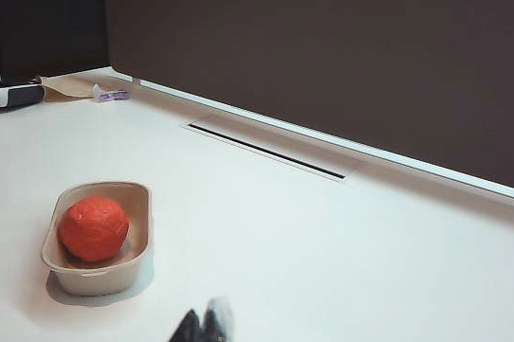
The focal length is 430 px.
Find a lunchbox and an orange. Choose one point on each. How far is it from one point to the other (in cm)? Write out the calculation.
Lunchbox: pixel (137, 237), depth ≈ 55.5 cm
Orange: pixel (93, 228), depth ≈ 47.9 cm
Difference in the image plane ≈ 3.8 cm
Depth difference = 55.5 - 47.9 = 7.6 cm
Distance = sqrt(difference in the image plane^2 + depth difference^2) = sqrt(3.8^2 + 7.6^2) = 8.5 cm
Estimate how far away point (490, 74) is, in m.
0.682
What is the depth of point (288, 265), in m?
0.533
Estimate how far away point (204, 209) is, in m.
0.637
